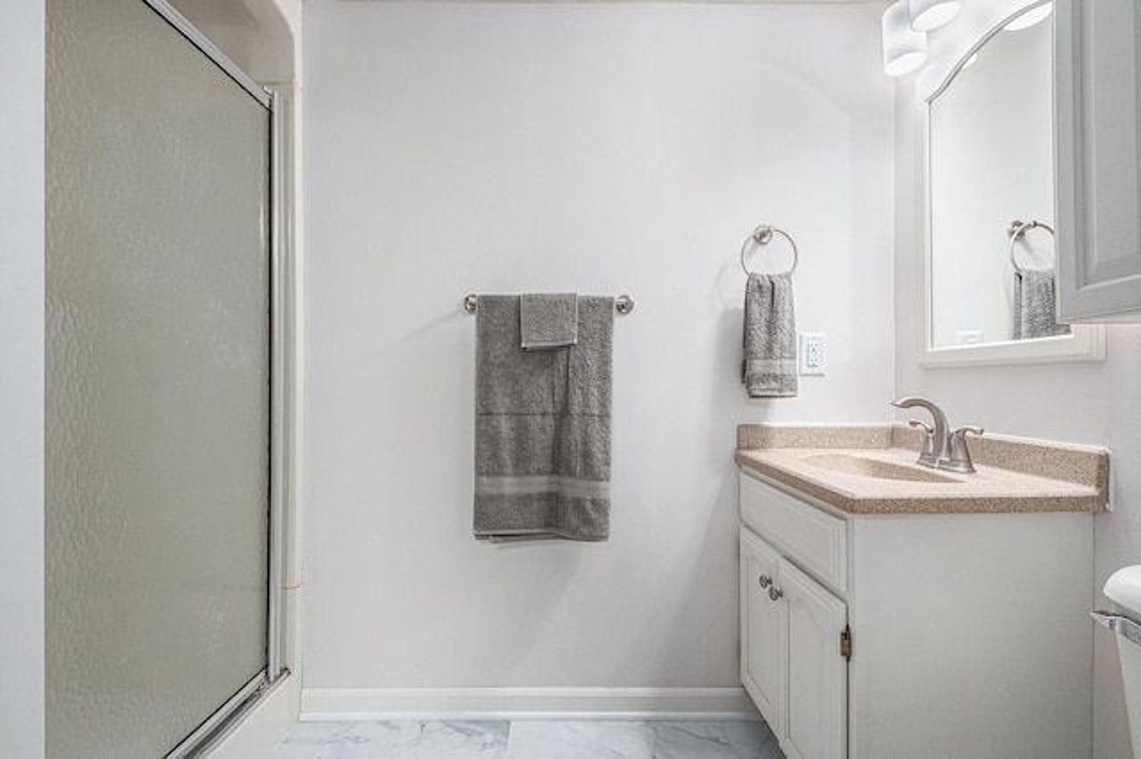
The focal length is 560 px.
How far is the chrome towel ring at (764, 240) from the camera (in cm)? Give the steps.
Endpoints: (739, 255), (799, 255)
Physical span ≈ 18.8 cm
Apparent span = 799 - 739 = 60 px
Distance = focal length × physical span / apparent span = 560 × 18.8 / 60 = 175.5 cm
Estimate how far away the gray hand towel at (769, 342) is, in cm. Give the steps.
Endpoints: (769, 274), (769, 398)
Physical span ≈ 36.6 cm
Apparent span = 398 - 274 = 124 px
Distance = focal length × physical span / apparent span = 560 × 36.6 / 124 = 165.3 cm
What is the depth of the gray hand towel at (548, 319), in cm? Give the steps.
Endpoints: (519, 322), (577, 322)
Physical span ≈ 17.3 cm
Apparent span = 577 - 519 = 58 px
Distance = focal length × physical span / apparent span = 560 × 17.3 / 58 = 167.0 cm
